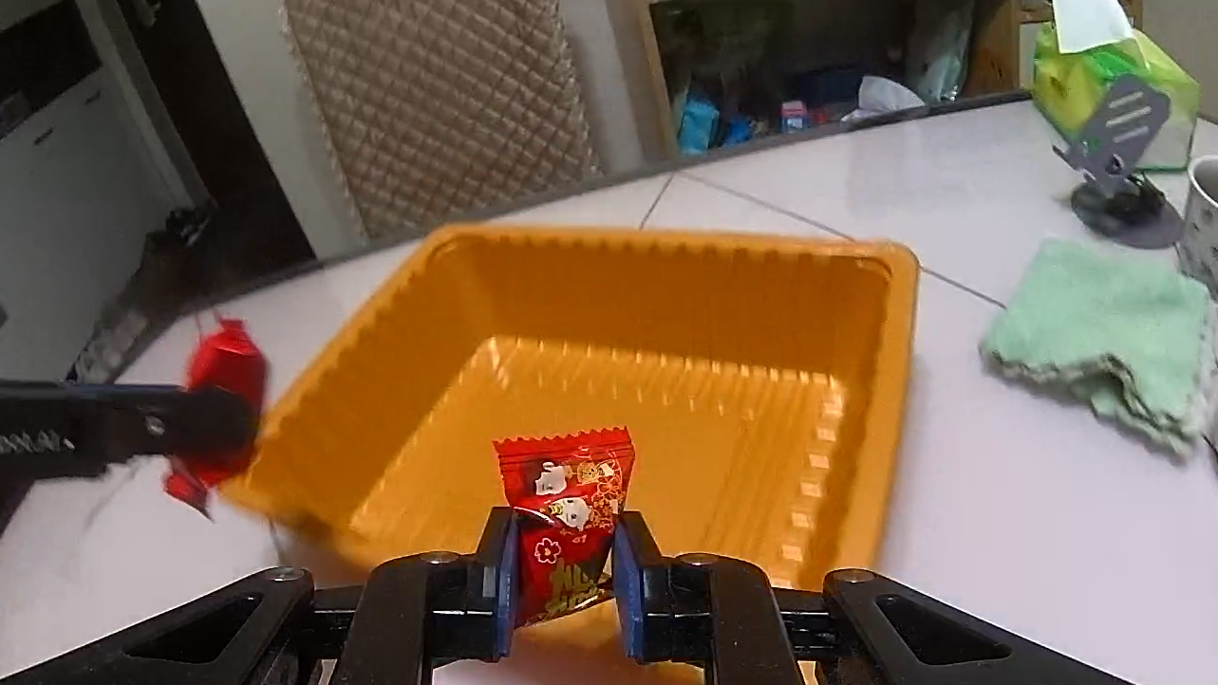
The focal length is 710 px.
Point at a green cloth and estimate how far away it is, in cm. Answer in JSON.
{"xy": [1113, 332], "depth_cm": 27.1}
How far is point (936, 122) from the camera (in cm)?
51.3
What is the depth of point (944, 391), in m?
0.315
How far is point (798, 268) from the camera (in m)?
0.320
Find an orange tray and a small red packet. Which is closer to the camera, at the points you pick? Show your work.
Orange tray: at (754, 362), depth ~ 35.6 cm
Small red packet: at (569, 482), depth ~ 14.0 cm
Depths: 14.0 < 35.6
Answer: small red packet
